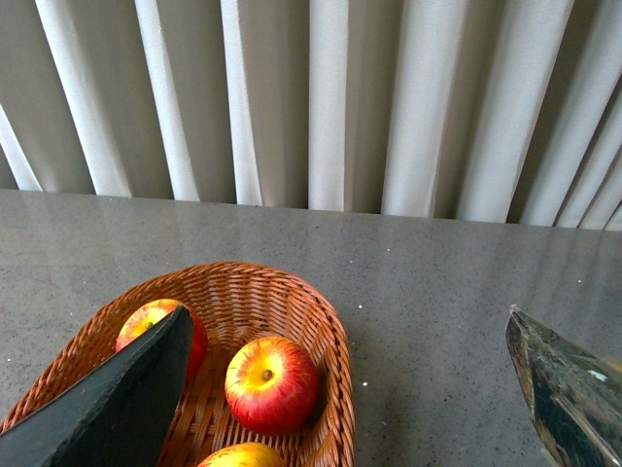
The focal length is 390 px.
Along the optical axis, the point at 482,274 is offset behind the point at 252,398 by 10 inches.
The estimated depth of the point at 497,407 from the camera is 14 inches.
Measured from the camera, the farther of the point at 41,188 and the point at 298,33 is the point at 41,188.
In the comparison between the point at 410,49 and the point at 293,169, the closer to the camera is the point at 410,49.
